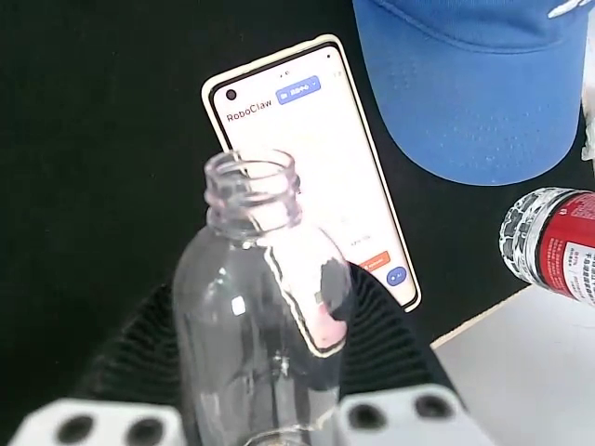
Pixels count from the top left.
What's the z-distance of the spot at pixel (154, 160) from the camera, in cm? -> Approximately 20.2 cm
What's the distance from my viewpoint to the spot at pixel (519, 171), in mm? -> Approximately 248 mm
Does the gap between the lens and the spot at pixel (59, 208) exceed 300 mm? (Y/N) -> N
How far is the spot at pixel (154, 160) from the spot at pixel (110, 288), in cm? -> Approximately 6.7 cm
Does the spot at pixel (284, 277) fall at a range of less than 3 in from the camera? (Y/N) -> N
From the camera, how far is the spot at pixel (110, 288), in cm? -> Approximately 20.9 cm
